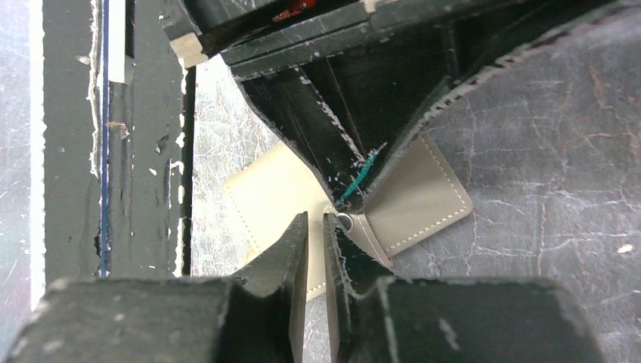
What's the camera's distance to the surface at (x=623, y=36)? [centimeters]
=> Depth: 14.2 centimeters.
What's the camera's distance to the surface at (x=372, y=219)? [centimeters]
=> Depth: 15.7 centimeters.
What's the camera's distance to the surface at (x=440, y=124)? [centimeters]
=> Depth: 16.3 centimeters.
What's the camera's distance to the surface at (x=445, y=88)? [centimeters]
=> Depth: 8.5 centimeters.
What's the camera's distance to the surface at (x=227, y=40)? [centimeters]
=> Depth: 8.0 centimeters.
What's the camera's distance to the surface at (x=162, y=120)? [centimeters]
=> Depth: 20.6 centimeters.
